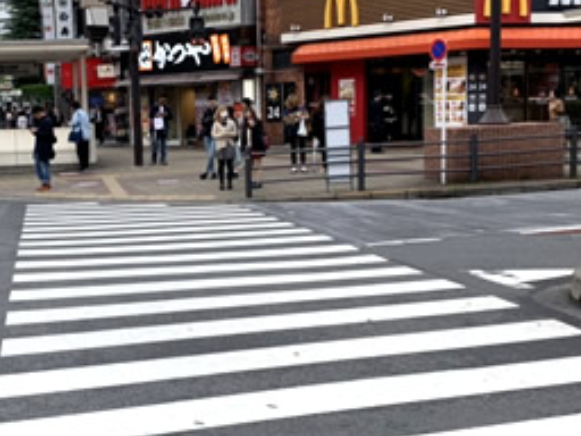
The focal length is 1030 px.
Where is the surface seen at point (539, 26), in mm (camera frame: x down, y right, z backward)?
(-5767, 7455, -32298)

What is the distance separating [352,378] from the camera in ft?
20.9

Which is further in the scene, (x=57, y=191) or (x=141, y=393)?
(x=57, y=191)

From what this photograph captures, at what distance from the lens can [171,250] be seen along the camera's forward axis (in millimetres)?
12308

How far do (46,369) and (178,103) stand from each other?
35726 millimetres

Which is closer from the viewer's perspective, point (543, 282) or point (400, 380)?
point (400, 380)

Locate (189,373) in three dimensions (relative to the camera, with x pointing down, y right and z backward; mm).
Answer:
(983, -639, -6458)

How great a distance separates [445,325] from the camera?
25.8 ft

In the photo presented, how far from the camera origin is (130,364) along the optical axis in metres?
6.67

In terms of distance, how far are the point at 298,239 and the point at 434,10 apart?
67.6ft

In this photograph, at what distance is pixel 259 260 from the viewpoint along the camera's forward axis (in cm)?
1153

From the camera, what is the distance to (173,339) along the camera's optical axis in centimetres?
741

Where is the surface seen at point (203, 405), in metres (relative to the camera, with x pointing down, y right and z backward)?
(1.06, -0.49, -5.76)

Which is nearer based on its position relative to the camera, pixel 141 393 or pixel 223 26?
pixel 141 393

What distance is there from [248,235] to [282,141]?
24.2 m

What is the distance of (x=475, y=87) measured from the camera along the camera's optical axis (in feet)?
107

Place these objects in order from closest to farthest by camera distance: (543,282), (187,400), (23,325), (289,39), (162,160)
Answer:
(187,400), (23,325), (543,282), (162,160), (289,39)

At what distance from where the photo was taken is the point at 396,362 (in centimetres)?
678

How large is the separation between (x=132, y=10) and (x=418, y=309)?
21.7 metres

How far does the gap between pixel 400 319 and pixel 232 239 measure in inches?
222

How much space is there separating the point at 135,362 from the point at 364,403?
170 centimetres

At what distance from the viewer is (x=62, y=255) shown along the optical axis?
12.0 meters

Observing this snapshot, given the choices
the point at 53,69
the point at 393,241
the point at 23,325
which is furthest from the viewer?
the point at 53,69
